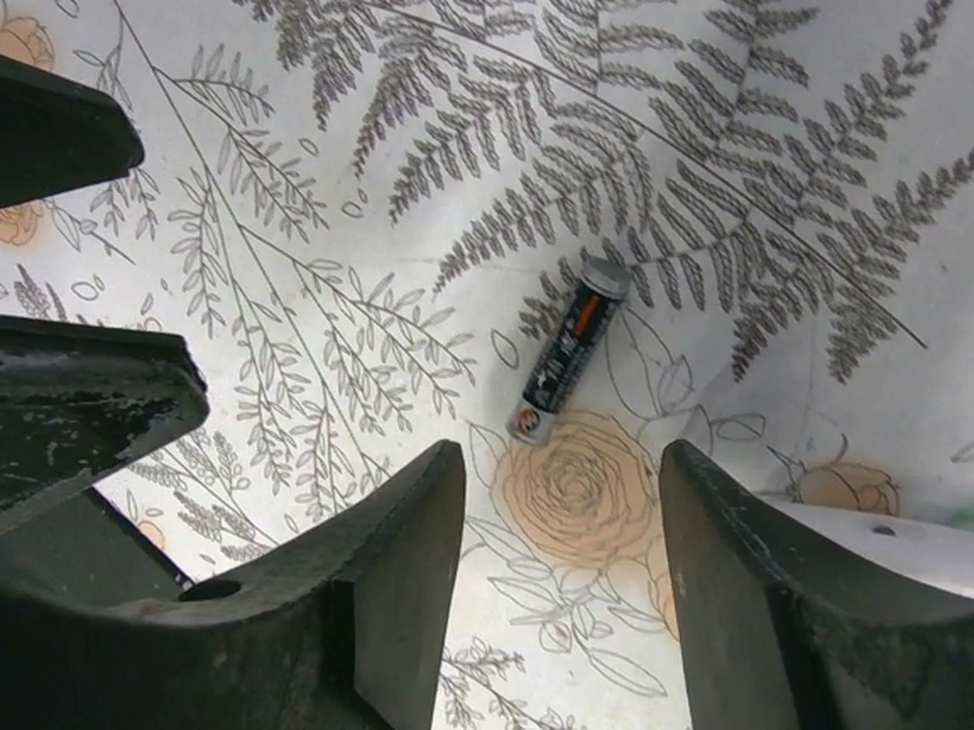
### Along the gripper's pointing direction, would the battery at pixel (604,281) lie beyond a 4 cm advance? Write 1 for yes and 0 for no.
0

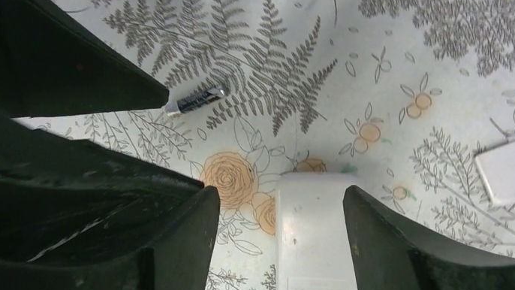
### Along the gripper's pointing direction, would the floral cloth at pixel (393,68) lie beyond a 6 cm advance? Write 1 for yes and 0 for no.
1

